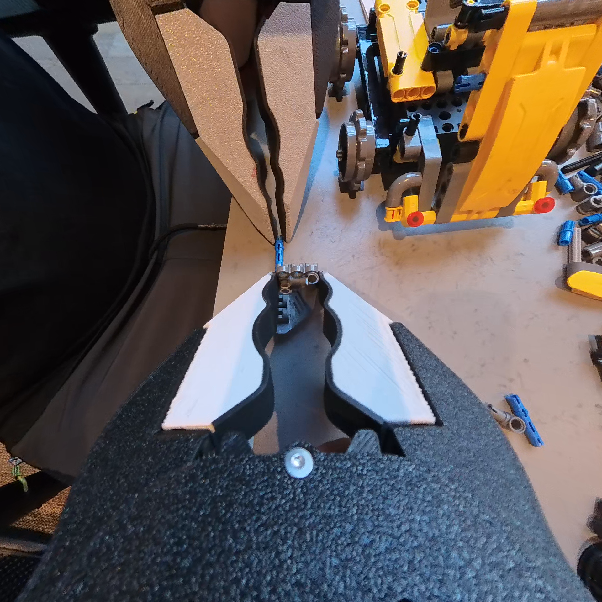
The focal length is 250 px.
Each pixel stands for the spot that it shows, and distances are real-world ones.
| range the point at (73, 379) to the point at (551, 407) | 34.6 centimetres. |
| the point at (534, 122) or the point at (364, 195) in front | The point at (534, 122). |
| the point at (118, 363) depth estimate | 23.1 centimetres. |
| distant one of the point at (73, 379), the point at (168, 168) | The point at (168, 168). |
| camera depth of the point at (570, 361) | 13.5 centimetres. |
| measured distance the point at (168, 168) to the point at (364, 195) | 24.1 centimetres. |
| camera depth of the point at (551, 407) | 13.0 centimetres. |
